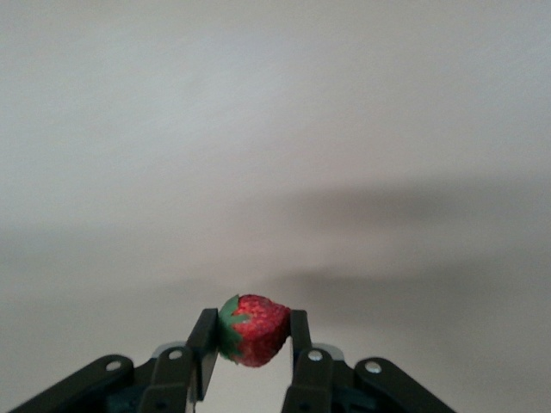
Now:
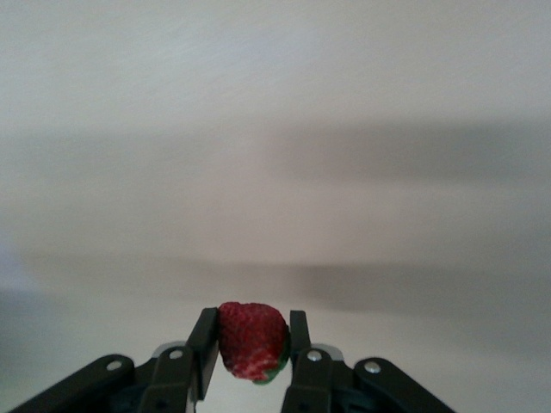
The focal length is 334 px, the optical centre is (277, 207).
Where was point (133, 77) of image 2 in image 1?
[306, 31]
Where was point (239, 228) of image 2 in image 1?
[411, 171]
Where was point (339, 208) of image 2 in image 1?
[514, 135]
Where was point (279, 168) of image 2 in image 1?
[452, 102]
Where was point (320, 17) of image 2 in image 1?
out of view
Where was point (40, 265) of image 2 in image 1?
[182, 247]
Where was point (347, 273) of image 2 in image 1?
[524, 203]
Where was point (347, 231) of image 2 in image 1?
[522, 158]
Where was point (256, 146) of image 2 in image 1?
[430, 84]
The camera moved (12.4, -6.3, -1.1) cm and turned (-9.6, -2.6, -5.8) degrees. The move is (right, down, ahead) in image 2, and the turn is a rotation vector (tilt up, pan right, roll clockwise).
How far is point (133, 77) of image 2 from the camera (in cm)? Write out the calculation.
In image 1: (306, 31)
Lens distortion: small
Without the rotation = (306, 31) rotated by (9.6, 2.6, 5.8) degrees = (348, -44)
Disparity in x = 348 - 133 = 215 px
Pixels from centre = 348 - 277 = 71 px
Depth = (focal length · move right - pixels from centre · move ahead) / disparity = (334 · 12.4 - 71 · (-1.1)) / 215 = (4141.6 - (-78.1)) / 215 = 4219.7 / 215 = 19.6 cm
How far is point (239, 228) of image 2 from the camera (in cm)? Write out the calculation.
In image 1: (411, 171)
Lens distortion: small
Without the rotation = (411, 171) rotated by (9.6, 2.6, 5.8) degrees = (439, 127)
Disparity in x = 439 - 239 = 200 px
Pixels from centre = 439 - 277 = 162 px
Depth = (focal length · move right - pixels from centre · move ahead) / disparity = (334 · 12.4 - 162 · (-1.1)) / 200 = (4141.6 - (-178.2)) / 200 = 4319.8 / 200 = 21.6 cm
